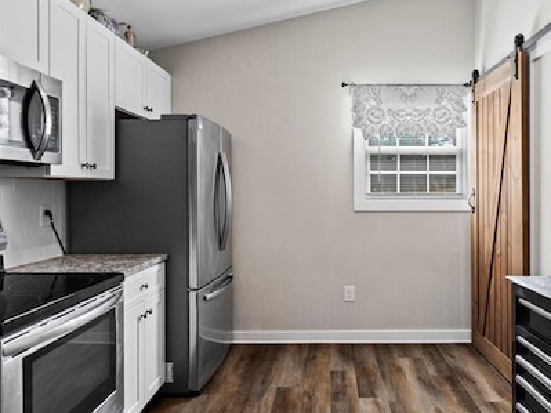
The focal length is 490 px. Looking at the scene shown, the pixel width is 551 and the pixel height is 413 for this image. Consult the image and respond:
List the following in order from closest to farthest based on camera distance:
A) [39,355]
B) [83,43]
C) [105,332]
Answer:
[39,355]
[105,332]
[83,43]

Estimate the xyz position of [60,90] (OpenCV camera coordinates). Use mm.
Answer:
(-981, -536, 2393)

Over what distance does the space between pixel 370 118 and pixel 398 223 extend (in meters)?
0.91

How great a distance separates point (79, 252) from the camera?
3243 millimetres

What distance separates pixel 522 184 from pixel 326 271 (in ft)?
5.95

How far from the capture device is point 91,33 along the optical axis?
2.85m

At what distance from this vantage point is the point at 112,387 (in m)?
2.27

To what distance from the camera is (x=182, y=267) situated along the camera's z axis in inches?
124

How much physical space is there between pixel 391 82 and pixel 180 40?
70.6 inches

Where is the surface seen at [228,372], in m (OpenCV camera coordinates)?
(-0.32, 1.17, 3.58)

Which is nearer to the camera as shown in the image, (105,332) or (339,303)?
(105,332)

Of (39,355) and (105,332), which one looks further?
(105,332)

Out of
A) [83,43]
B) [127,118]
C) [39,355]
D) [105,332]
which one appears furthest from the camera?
[127,118]

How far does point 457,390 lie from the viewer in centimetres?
305

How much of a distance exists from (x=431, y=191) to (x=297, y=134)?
4.04ft

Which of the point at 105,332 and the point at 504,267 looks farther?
the point at 504,267

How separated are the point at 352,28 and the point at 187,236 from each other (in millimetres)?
2275

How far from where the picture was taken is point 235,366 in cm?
369

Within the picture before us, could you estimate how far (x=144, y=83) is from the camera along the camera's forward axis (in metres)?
3.66

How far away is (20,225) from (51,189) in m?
0.37

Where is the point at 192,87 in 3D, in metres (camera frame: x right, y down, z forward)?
(-0.69, -1.00, 4.26)

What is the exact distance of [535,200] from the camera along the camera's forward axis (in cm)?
280

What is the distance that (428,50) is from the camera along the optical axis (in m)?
4.00
